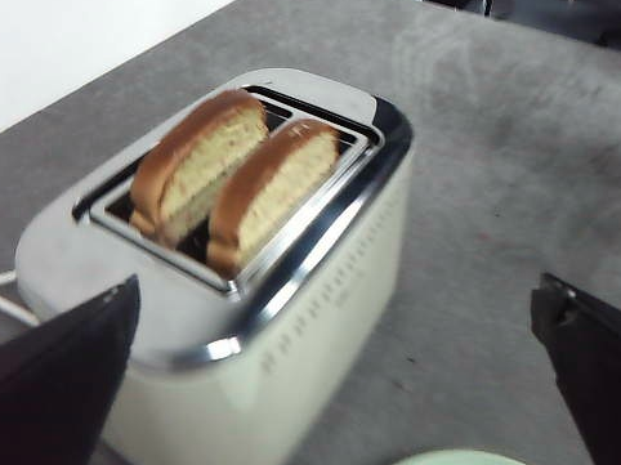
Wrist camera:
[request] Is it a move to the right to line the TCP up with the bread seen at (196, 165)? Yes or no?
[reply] no
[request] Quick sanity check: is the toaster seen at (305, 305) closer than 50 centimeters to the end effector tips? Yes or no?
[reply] yes
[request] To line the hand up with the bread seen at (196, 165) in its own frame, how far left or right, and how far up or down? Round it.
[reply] left by 8 centimeters, down by 4 centimeters
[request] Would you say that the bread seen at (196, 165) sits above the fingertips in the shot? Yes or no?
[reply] yes
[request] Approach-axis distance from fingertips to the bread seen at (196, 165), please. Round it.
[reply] about 20 centimeters
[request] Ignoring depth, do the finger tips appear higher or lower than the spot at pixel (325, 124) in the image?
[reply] lower
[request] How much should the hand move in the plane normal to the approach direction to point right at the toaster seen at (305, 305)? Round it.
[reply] left by 2 centimeters, down by 11 centimeters
